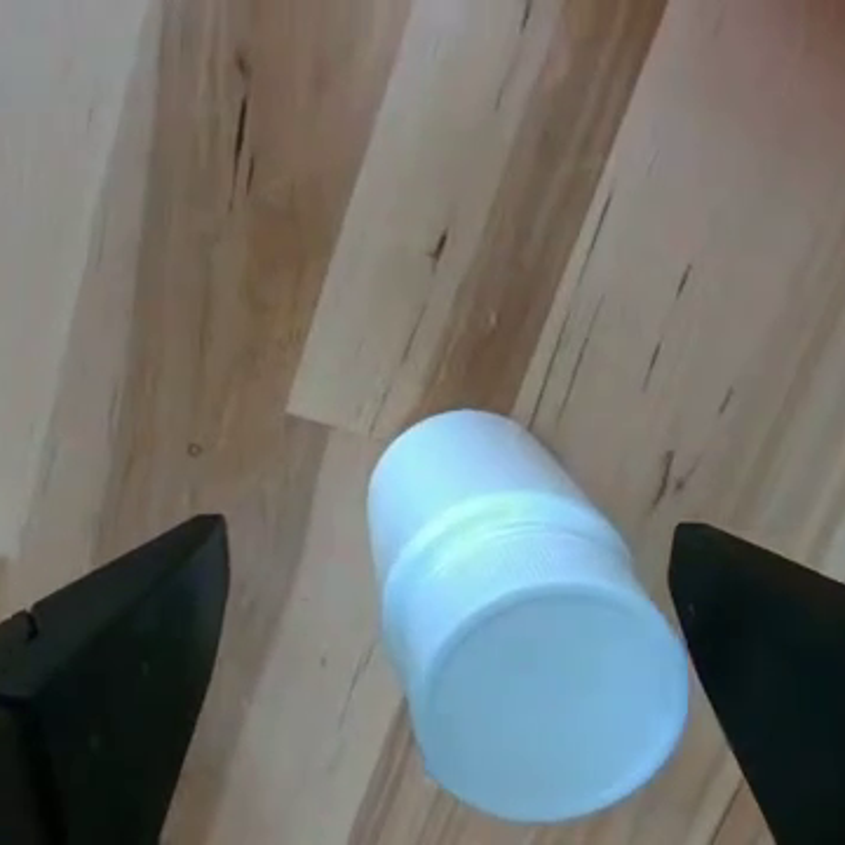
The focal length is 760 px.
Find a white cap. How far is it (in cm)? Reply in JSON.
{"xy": [536, 649], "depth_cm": 9.1}
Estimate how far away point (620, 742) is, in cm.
9.4
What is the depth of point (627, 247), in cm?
14.8
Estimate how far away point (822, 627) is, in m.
0.074
